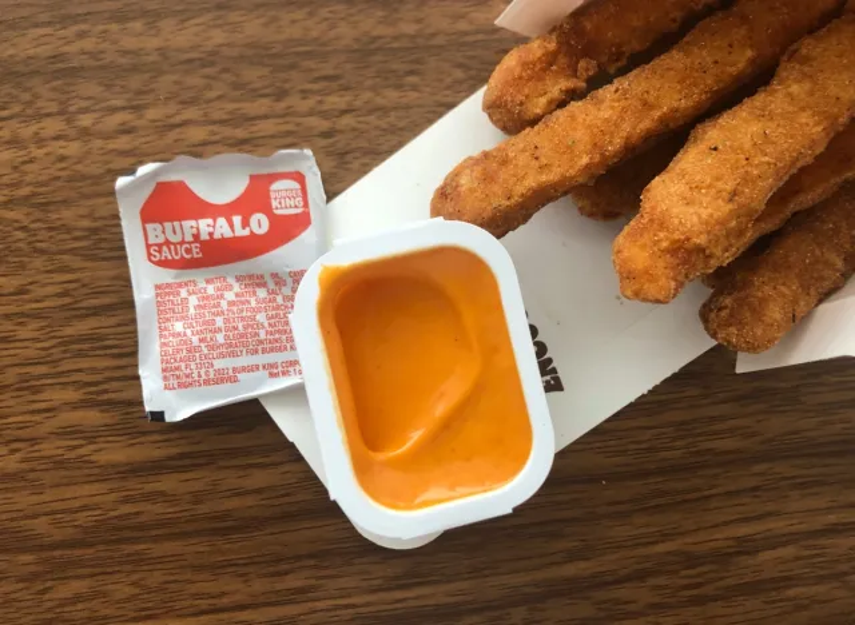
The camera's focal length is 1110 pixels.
1. what's the real distance the orange dipping sauce @ (425, 375) to the chicken fry @ (644, 168)
In centimeters, please.
7 centimeters
2. What depth would a depth sensor at the camera report for the orange dipping sauce, in centimeters?
24 centimeters
3. For the log: distance between the spot at (706, 378) and the white plastic packet @ (218, 273), in centimeters?
12 centimeters
4. From the camera's viewpoint, is the spot at (706, 378) closer in than the spot at (310, 325)? True or false?
False
